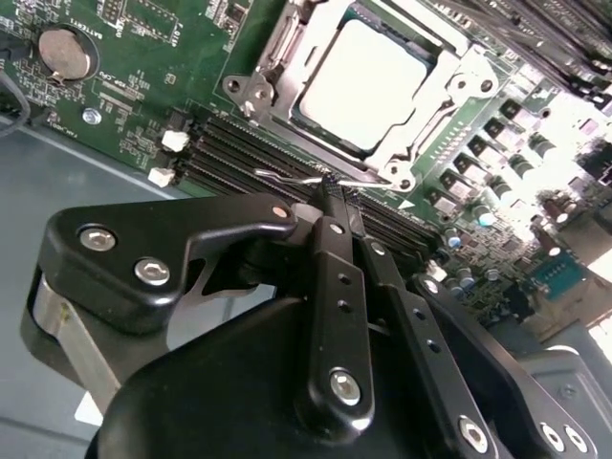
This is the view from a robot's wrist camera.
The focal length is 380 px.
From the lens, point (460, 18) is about 14.6 cm away.
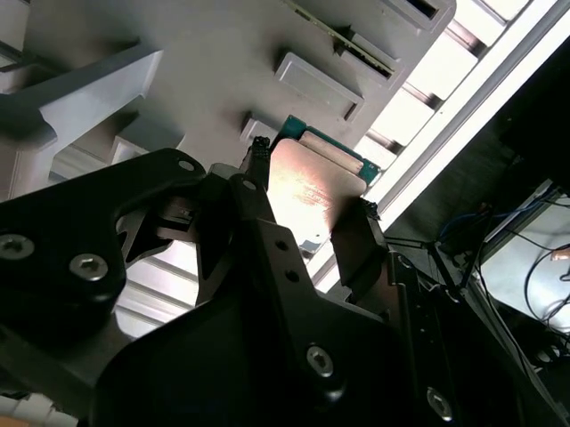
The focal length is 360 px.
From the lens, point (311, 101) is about 23.3 cm away.
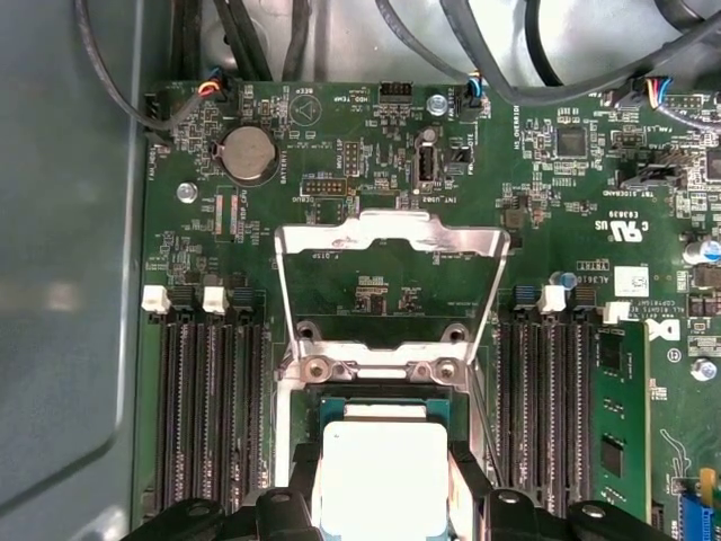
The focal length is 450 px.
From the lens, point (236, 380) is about 16.3 cm away.
